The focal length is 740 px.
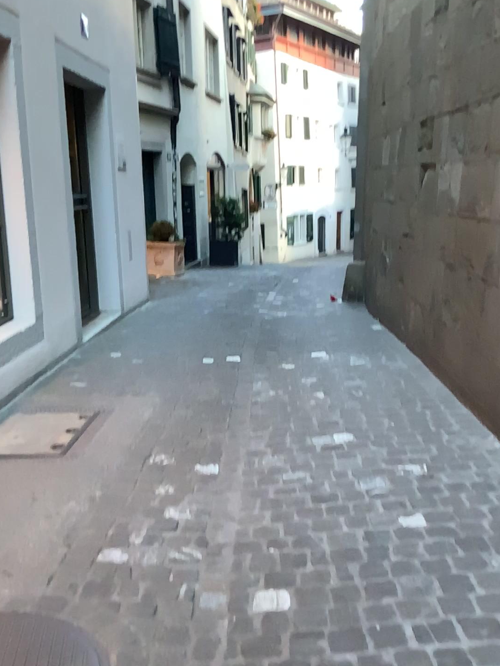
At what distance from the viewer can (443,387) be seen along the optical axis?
4.38m

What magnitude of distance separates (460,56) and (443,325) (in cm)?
155

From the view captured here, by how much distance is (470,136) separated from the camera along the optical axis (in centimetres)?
392

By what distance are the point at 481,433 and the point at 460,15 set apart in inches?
95.6

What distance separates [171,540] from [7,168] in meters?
2.87

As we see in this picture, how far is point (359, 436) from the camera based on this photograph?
3.62 meters

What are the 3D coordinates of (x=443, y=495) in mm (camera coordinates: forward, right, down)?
(2844, 748, 630)

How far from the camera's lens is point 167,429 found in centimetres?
381

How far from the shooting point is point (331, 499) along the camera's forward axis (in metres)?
2.89

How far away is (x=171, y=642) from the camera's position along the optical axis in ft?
6.68

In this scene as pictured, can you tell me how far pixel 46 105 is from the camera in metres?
4.83

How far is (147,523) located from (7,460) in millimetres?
974

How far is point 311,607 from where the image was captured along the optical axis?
7.07 ft

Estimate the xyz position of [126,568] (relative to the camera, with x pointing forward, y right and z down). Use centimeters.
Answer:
(242, -40, 77)

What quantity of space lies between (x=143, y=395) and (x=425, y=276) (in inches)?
78.7

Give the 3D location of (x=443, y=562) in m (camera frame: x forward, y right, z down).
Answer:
(2.35, 0.62, 0.73)

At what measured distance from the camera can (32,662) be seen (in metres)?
1.96
